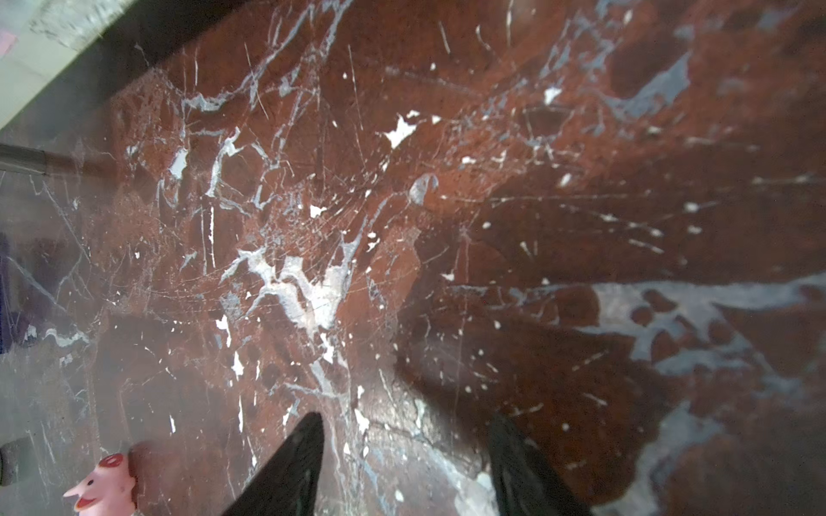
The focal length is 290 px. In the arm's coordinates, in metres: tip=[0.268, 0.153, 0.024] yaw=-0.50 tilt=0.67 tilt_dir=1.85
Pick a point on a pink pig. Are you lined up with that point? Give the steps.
Pink pig: pixel (104, 489)
Spot straight below the gripper: (421, 403)
Offset right in the image ≈ -0.231 m
Offset up in the image ≈ -0.099 m
Image right, in the arm's axes = (cos(yaw), sin(yaw)) = (cos(-0.50), sin(-0.50)) = (0.878, -0.479)
Image up, in the arm's axes = (-sin(yaw), cos(yaw)) = (0.479, 0.878)
Move = offset right × image right + offset up × image up = -0.231 × (0.878, -0.479) + (-0.099) × (0.479, 0.878) = (-0.250, 0.024) m
Target = tip + move = (0.268, 0.153) + (-0.250, 0.024) = (0.018, 0.177) m
Distance to move = √((-0.250)² + 0.024²) = 0.251 m
Lined up (within 0.02 m)? 0.251 ≥ 0.02, so no
